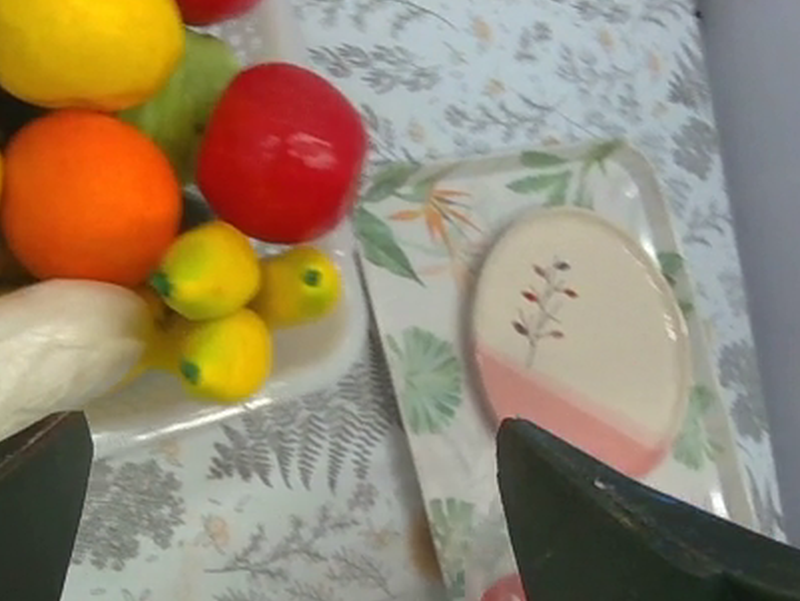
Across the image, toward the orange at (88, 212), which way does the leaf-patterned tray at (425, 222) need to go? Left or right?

left

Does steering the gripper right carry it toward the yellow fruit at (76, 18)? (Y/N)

N.

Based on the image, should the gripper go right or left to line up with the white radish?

left

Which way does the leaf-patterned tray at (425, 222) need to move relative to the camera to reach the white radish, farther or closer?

closer

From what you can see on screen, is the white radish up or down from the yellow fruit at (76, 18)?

down

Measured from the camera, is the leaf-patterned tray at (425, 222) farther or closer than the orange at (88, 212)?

farther

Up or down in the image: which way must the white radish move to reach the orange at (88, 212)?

up

